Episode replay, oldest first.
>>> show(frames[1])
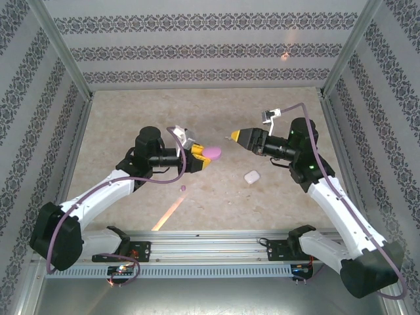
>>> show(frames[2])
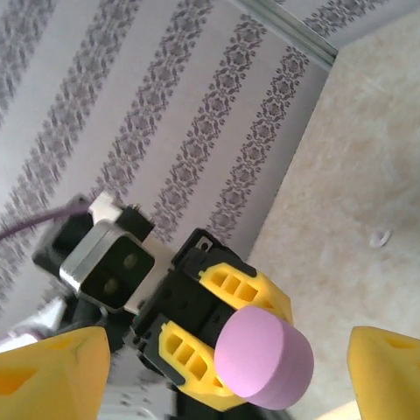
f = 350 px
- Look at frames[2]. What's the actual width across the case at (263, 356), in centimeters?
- 5.1cm
